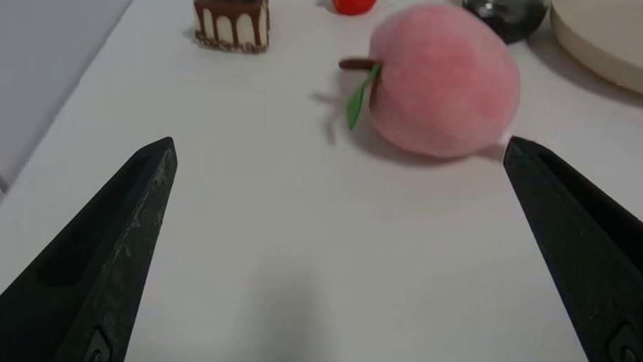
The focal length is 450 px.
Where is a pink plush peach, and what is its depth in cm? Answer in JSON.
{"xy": [440, 82], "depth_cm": 28.4}
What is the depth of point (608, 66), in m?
0.358
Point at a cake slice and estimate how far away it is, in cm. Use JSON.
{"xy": [231, 10], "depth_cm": 40.9}
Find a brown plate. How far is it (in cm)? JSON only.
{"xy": [624, 71], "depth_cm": 35.0}
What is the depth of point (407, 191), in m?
0.313
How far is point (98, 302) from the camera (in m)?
0.075
